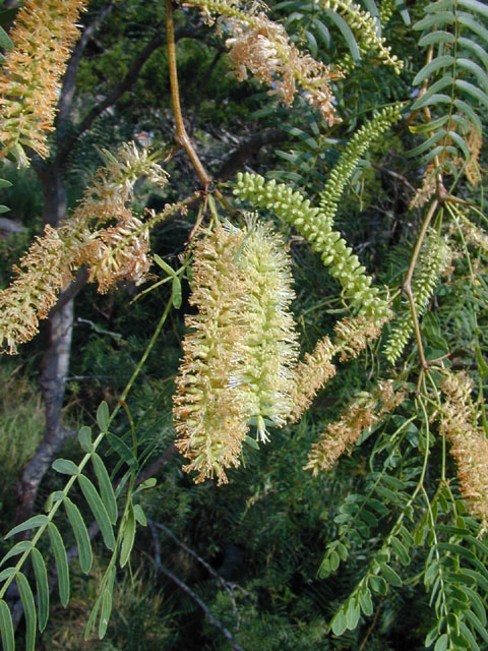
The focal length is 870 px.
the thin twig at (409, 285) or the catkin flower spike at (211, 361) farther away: the thin twig
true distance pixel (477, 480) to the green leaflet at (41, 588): 6.6 in
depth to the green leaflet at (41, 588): 10.4 in
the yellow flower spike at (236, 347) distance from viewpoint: 10.4 in
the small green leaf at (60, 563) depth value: 10.5 in
